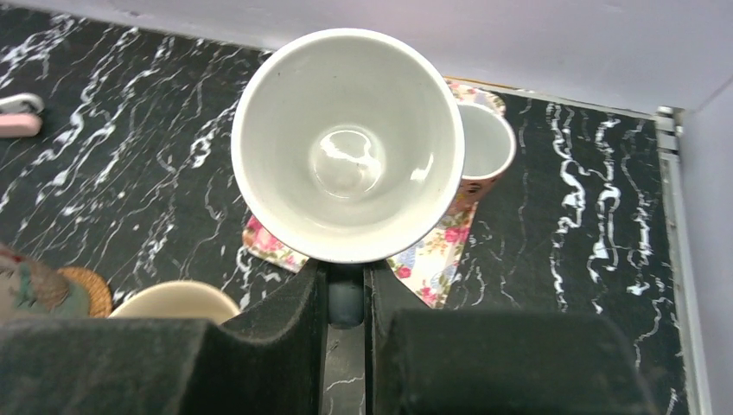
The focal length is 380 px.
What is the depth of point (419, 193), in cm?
12.4
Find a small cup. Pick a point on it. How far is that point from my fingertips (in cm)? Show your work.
Where the fingertips would meet: at (347, 255), depth ~ 14.9 cm
Small cup: at (176, 298), depth ~ 23.0 cm
Ahead = object depth - fingertip depth = 23.0 - 14.9 = 8.1 cm
Right of the fingertips ~ -11.0 cm
Down from the fingertips ~ 3.6 cm
Total distance = sqrt(ahead**2 + right**2 + down**2) = sqrt(8.1**2 + (-11.0)**2 + 3.6**2) = 14.1 cm
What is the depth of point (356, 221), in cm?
13.8
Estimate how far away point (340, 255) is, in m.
0.11
